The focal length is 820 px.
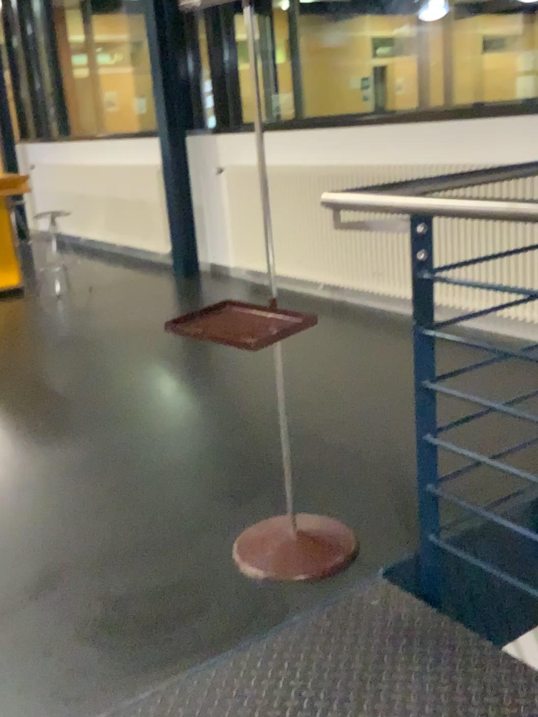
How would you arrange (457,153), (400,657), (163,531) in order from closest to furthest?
1. (400,657)
2. (163,531)
3. (457,153)

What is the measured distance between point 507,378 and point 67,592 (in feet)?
5.39

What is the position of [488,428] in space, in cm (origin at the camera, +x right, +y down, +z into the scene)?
(70, 22, 262)

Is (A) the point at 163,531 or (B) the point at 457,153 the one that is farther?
(B) the point at 457,153

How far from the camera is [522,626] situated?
2389 millimetres

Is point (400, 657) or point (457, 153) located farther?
point (457, 153)

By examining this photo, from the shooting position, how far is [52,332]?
494 centimetres

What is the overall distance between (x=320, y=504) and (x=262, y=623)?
616mm

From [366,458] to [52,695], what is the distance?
4.54 feet

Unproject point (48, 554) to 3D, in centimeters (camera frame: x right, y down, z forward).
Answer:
(-64, 57, 241)

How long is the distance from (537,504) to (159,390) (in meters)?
1.93

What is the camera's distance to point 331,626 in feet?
6.48

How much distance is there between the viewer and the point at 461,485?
2.48 metres

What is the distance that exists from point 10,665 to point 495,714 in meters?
1.08

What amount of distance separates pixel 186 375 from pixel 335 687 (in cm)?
237

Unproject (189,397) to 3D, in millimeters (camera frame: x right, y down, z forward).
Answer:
(-352, 174, 3665)

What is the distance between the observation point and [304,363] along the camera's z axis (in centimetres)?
389

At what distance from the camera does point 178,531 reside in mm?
2482

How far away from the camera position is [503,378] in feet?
9.54

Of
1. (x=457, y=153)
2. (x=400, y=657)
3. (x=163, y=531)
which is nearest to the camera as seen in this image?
(x=400, y=657)

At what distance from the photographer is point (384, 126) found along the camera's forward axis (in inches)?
183

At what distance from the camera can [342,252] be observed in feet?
16.0
